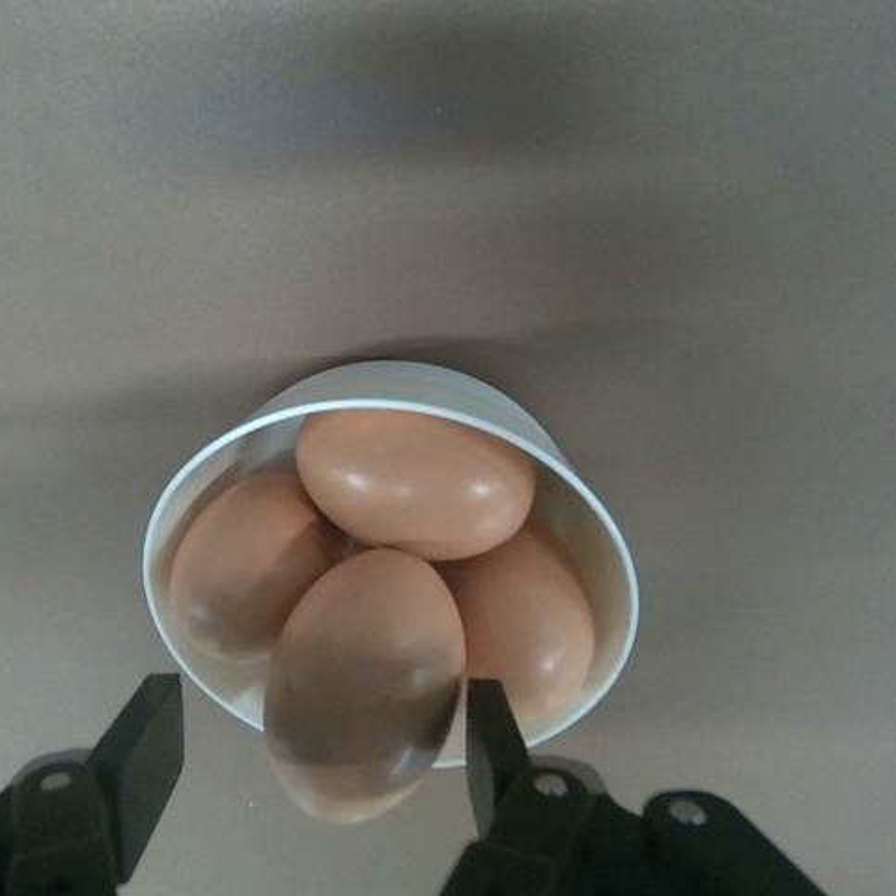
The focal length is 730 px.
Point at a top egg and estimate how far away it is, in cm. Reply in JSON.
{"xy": [363, 680], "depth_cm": 14.8}
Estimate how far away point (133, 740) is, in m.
0.128
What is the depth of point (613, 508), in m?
0.207
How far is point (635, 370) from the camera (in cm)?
18.4
